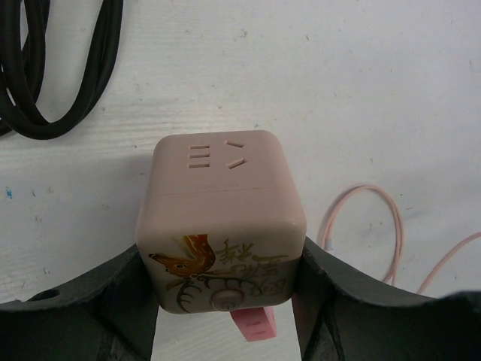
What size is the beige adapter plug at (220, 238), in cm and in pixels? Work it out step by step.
Actual span ~ 7.2 cm
Edges: (215, 133), (225, 310)
Span in the image = sqrt((225 - 215)**2 + (310 - 133)**2) = 177 px
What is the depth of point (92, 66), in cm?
16.2
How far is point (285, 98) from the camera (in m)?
0.234
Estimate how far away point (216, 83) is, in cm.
20.5
